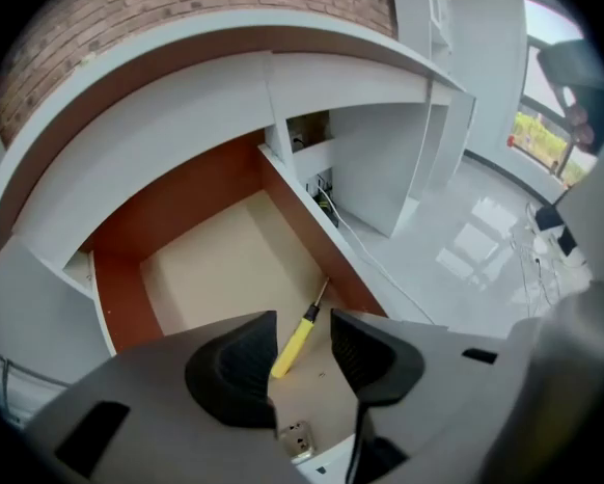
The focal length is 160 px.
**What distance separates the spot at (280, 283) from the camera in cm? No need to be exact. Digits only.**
22

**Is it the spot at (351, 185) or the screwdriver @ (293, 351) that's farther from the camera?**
spot at (351, 185)

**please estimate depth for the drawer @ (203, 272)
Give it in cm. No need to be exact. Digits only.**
21

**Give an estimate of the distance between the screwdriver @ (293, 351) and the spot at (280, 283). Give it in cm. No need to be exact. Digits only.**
10

